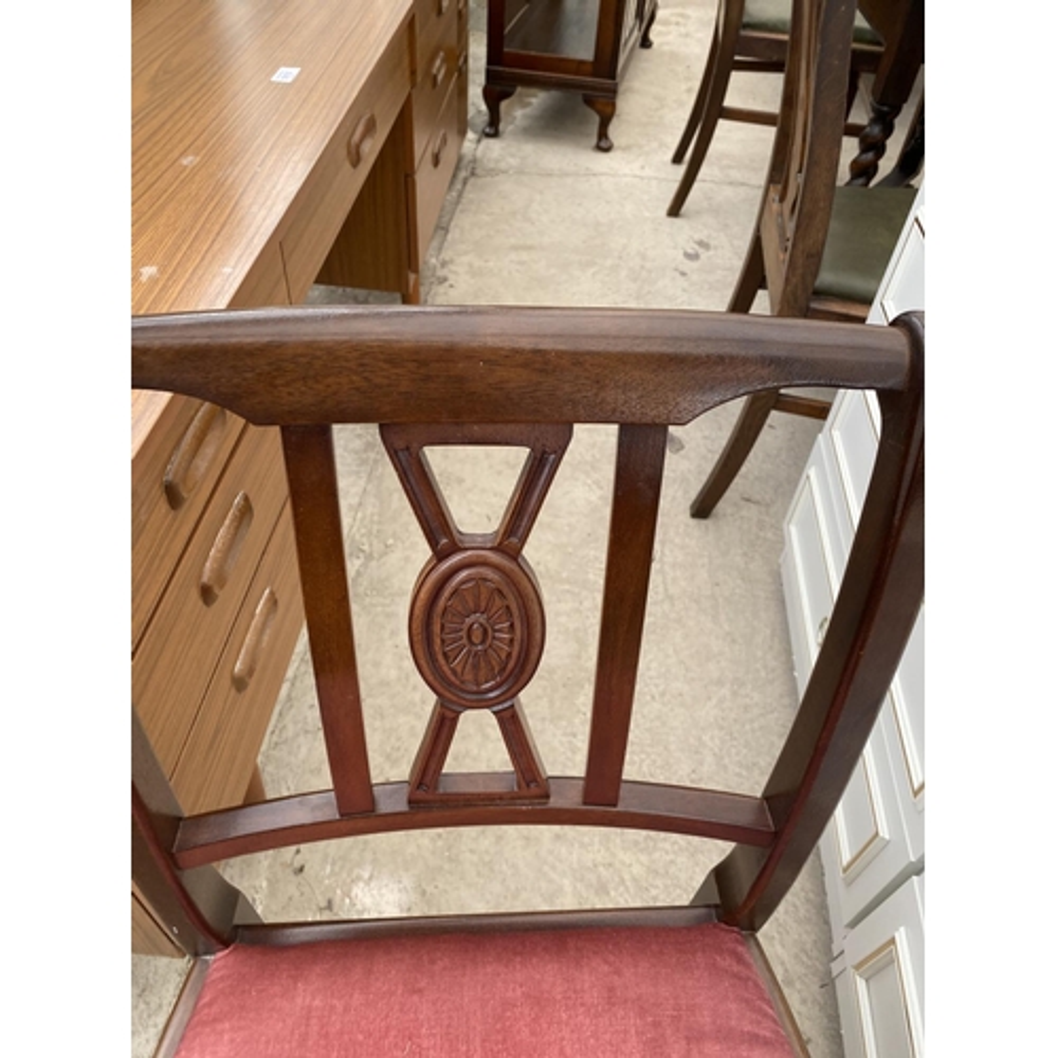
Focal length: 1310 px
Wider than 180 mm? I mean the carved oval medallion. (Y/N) N
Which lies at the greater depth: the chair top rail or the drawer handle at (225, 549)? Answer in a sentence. The drawer handle lies farther out.
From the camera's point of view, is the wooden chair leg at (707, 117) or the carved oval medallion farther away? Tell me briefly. the wooden chair leg
